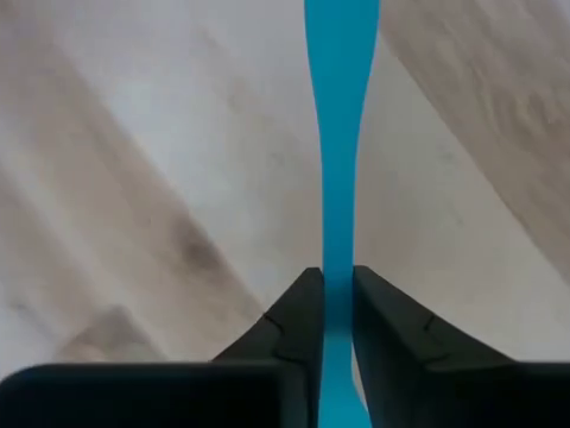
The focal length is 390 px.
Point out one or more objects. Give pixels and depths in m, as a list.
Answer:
- teal utensil (337, 178): 0.103 m

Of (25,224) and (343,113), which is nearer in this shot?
(343,113)

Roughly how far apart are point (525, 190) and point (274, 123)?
0.09 meters

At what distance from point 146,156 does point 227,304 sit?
60 mm

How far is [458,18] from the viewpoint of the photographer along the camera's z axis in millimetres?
118

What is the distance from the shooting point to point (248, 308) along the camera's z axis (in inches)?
5.49

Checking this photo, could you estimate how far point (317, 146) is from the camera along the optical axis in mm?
129

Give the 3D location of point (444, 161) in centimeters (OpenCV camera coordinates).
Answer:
(5.2, -1.7, 12.3)

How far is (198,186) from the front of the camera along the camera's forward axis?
137 mm

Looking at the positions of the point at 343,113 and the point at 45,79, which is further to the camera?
the point at 45,79

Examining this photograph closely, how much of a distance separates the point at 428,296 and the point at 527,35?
0.09 metres

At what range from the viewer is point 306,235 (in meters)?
0.13

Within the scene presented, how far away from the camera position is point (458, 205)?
0.408 ft

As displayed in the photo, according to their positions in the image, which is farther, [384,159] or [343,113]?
[384,159]

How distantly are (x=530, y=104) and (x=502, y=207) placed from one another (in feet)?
0.11

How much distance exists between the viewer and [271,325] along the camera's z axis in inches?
2.78

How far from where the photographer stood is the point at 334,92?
0.10 meters

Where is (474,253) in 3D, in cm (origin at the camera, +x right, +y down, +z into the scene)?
(6.4, 1.3, 12.6)
